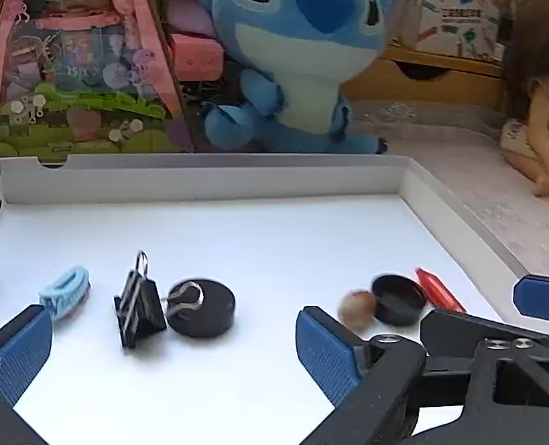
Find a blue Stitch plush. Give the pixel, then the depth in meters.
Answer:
(297, 38), 0.361 meters

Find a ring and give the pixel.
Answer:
[202,306]

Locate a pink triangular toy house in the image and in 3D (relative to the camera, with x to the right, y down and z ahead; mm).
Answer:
(76,38), at (-143, -137, 332)

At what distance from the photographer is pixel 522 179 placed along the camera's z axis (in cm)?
47.7

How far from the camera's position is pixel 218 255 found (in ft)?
0.95

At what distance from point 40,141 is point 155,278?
0.17 meters

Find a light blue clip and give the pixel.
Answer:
(66,292)

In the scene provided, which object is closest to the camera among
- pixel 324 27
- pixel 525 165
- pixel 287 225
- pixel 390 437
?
pixel 390 437

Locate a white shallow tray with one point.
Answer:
[207, 179]

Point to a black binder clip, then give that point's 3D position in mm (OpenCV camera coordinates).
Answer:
(138, 310), at (-60, 40, 216)

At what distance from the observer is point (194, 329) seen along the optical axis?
23.0cm

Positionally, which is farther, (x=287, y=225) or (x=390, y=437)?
(x=287, y=225)

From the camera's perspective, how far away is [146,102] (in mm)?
365

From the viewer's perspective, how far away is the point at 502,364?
0.09 metres

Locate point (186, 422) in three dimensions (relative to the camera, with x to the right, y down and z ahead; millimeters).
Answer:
(-33, 82, 191)

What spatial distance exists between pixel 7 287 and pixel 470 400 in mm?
230

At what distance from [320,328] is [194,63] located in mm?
311

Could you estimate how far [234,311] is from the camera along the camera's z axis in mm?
242

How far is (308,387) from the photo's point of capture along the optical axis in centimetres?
21.9

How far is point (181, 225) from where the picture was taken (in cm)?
31.2

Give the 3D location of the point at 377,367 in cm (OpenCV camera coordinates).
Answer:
(2.0, 2.8, 9.2)

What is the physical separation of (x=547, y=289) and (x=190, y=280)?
0.17 m

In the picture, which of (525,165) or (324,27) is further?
(525,165)
